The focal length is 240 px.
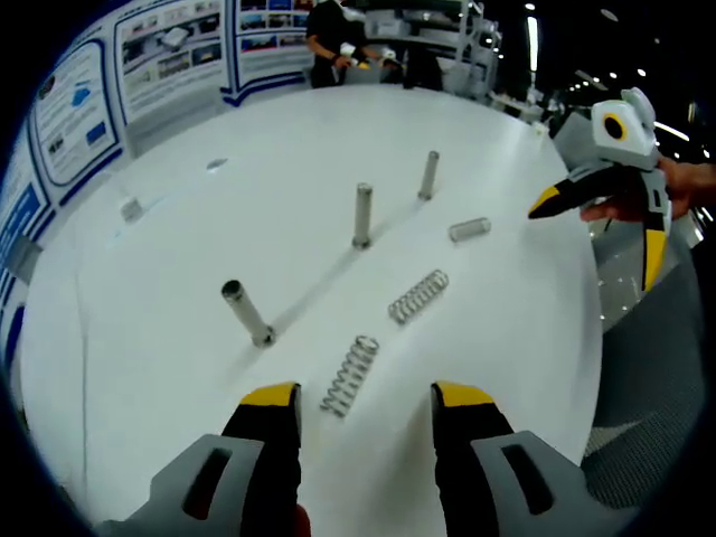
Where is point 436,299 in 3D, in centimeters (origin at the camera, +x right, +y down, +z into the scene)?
(5.8, 2.0, 17.7)

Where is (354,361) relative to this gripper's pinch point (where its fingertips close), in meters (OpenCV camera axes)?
(-0.009, -0.003, 0.029)

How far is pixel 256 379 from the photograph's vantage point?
13.1 cm

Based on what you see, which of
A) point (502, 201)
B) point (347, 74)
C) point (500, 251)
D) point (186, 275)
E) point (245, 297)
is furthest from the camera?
point (347, 74)

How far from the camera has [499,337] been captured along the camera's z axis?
15.6 cm

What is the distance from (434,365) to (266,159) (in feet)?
1.194

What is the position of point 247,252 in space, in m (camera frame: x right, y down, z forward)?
(-0.104, -0.020, 0.199)

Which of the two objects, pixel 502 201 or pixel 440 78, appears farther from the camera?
pixel 440 78

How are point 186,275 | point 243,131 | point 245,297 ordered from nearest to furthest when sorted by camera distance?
point 245,297, point 186,275, point 243,131

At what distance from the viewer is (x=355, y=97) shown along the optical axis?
732mm

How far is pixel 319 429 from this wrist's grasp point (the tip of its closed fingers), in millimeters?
43

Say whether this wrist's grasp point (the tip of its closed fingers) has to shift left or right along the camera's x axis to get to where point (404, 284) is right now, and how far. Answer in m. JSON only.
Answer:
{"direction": "right", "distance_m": 0.030}

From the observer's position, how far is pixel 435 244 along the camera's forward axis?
0.216 m

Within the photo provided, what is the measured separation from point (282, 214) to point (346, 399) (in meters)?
0.189

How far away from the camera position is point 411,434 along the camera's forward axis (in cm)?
11.5

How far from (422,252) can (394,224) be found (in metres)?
0.043

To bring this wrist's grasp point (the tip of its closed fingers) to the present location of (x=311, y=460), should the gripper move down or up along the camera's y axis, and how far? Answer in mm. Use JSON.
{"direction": "down", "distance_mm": 48}

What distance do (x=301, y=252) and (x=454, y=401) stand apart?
0.166m

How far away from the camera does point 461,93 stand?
69.88 inches

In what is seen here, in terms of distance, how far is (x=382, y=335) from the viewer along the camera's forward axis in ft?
0.517

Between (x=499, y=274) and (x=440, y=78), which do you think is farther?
(x=440, y=78)

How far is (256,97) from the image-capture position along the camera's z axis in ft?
5.226

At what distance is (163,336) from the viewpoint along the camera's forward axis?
139mm

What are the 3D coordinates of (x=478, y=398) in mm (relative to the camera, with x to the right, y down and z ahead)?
(49, 52, 81)

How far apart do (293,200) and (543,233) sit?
31.9 cm

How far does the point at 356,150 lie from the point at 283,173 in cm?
13.0

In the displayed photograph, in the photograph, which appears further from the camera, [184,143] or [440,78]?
[440,78]
